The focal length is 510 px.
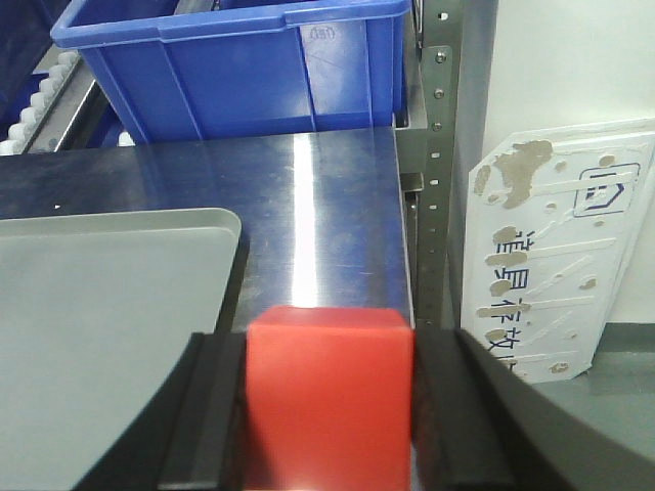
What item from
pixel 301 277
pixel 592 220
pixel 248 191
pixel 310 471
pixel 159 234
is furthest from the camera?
pixel 592 220

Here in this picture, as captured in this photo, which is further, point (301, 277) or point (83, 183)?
point (83, 183)

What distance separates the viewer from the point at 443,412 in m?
0.085

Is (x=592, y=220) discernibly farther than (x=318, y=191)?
Yes

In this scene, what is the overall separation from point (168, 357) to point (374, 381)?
303 mm

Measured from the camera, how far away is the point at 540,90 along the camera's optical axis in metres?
0.791

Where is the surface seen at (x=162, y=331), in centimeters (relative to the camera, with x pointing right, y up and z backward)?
(-12.4, -7.8, -38.4)

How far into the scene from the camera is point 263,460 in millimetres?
99

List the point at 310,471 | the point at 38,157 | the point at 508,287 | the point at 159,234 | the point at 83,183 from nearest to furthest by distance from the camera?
the point at 310,471
the point at 159,234
the point at 83,183
the point at 38,157
the point at 508,287

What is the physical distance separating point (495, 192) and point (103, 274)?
639 mm

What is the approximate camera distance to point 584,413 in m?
1.159

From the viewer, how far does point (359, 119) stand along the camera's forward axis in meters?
0.581

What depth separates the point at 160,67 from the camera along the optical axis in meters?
0.529

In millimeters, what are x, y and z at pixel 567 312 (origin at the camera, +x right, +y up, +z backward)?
(496, -175, -1062)

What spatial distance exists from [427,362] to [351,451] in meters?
0.023

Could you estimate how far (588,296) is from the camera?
3.388 ft

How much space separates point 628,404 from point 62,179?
3.999ft

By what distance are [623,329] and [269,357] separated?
4.233ft

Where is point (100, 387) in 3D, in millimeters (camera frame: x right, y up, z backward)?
(-156, -110, -354)

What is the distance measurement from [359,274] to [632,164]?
2.144 ft

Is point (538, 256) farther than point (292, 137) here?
Yes

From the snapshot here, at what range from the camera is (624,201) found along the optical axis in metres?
0.883

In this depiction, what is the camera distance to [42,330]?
0.408m
